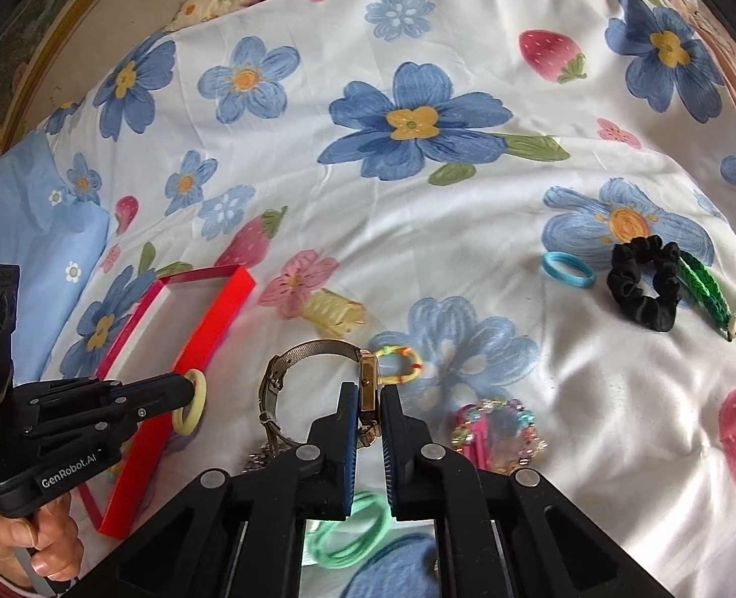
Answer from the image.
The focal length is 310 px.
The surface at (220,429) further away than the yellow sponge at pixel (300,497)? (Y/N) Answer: no yellow sponge in this image
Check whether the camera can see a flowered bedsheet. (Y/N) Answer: Y
